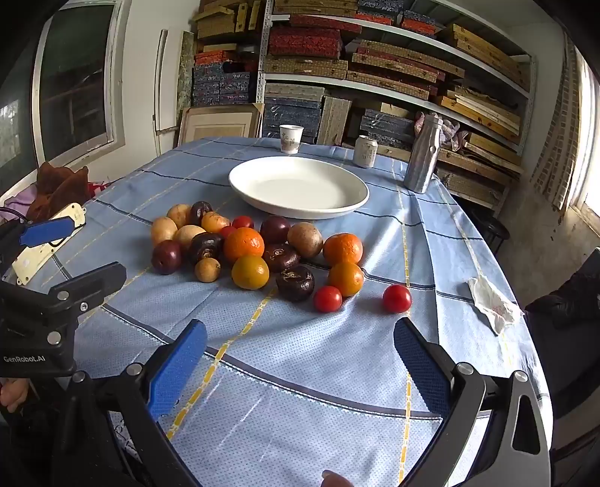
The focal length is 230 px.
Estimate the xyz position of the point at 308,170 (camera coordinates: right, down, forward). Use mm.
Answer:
(16, -192, 496)

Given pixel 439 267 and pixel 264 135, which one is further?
pixel 264 135

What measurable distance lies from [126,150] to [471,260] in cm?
173.5

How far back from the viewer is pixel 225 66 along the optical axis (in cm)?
123.1

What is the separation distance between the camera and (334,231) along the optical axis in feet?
1.131

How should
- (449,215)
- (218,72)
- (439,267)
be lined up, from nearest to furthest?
(439,267) → (449,215) → (218,72)

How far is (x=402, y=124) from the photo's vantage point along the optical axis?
1.203 meters

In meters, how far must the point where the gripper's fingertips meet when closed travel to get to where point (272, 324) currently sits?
0.081

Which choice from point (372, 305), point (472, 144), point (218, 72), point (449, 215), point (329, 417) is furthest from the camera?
point (218, 72)

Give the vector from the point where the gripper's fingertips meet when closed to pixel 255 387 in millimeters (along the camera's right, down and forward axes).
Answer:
(-34, 58, 15)

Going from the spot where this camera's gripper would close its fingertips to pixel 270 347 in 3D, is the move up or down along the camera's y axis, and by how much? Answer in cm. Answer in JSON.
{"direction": "down", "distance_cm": 3.6}

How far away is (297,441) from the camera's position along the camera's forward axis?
11.5 centimetres

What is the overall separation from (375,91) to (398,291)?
4.620 ft

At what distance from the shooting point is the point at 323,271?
0.274 meters

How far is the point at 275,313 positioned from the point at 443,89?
1.717 m

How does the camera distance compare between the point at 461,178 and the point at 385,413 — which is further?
the point at 461,178

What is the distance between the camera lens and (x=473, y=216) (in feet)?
4.207

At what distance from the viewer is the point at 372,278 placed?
0.895 feet

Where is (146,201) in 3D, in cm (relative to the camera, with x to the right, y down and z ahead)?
(-30.1, -10.4, 36.6)

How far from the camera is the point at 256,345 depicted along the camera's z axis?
6.63 inches

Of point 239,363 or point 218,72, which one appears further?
point 218,72

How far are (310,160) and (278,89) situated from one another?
1.171 metres

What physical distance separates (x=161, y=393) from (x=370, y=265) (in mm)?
268

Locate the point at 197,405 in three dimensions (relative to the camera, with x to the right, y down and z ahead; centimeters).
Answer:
(-7.0, 10.1, 12.1)

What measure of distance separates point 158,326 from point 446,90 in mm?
1792

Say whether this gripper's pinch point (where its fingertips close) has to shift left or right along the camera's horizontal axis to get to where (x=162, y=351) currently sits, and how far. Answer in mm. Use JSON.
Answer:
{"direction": "left", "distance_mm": 57}

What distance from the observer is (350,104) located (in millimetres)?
1234
